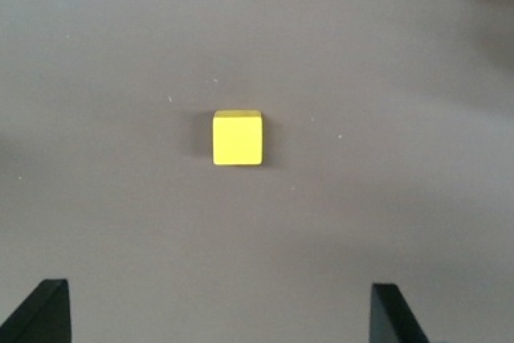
1. How much jaw opening does the yellow cube at (237, 138) require in centimetres? Reply in plain English.
It's about 5.2 centimetres across.
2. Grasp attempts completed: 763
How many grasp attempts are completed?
763 grasp attempts are completed.
3. Give me the depth of the yellow cube at (237, 138). In centimetres, please. Reply in plain English.
Maybe 52.1 centimetres.
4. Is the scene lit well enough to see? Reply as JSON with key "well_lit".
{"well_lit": true}
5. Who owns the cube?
The photo can't show who owns the cube.
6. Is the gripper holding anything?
No, it's empty.
